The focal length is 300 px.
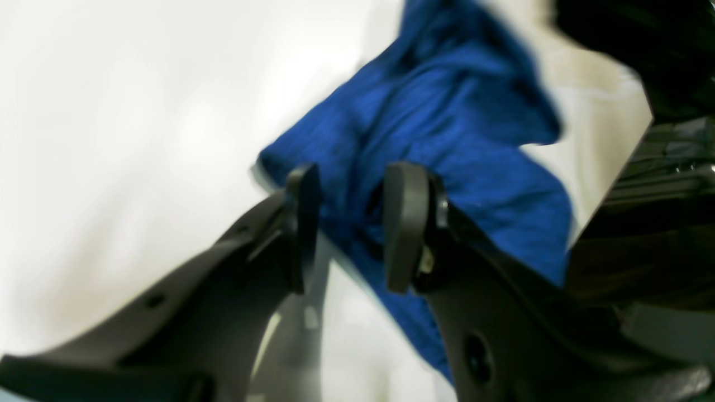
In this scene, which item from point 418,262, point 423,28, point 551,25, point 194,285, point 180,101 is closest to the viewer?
point 194,285

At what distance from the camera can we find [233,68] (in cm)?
14.2

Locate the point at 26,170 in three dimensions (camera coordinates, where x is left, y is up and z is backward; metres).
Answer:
(0.115, 0.012, -0.101)

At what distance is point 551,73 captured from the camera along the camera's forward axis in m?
0.31

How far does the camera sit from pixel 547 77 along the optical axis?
0.30 metres

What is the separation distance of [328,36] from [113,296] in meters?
0.16

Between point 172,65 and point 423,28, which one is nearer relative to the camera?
point 172,65

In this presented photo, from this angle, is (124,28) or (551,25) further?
(551,25)

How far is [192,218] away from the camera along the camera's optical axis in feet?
0.41

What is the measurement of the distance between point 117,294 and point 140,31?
106 millimetres

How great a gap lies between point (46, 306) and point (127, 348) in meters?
0.09

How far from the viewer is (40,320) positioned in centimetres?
9.8

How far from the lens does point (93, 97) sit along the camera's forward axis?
0.374ft

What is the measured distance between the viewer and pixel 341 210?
0.483 ft

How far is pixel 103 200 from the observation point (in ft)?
0.36

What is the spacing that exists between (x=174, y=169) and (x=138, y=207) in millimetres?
20

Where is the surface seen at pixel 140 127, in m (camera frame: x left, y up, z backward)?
(0.089, 0.031, -0.120)

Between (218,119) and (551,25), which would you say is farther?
(551,25)

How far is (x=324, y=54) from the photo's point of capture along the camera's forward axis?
169mm

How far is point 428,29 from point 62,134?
0.680 feet

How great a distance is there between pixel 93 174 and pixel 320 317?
111mm

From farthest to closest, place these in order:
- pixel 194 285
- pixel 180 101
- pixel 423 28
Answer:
pixel 423 28 > pixel 180 101 > pixel 194 285

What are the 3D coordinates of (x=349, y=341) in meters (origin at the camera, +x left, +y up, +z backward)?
(0.007, -0.071, -0.157)
